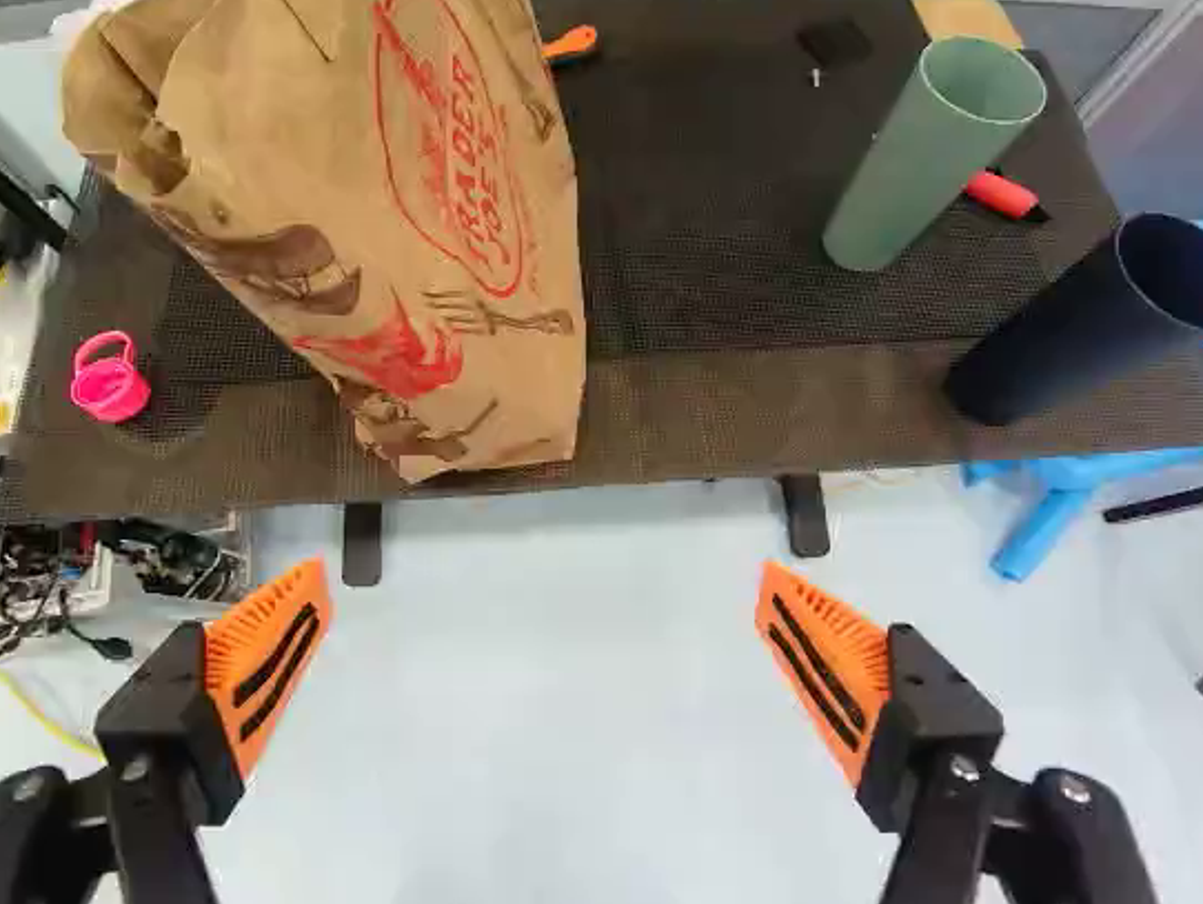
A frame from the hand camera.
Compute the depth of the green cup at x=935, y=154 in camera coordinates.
37.9 centimetres
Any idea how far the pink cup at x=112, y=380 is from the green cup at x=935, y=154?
67.5 centimetres
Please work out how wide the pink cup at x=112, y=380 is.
6.0 centimetres
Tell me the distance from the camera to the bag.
29.3 centimetres
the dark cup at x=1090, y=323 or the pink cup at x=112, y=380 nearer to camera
The dark cup
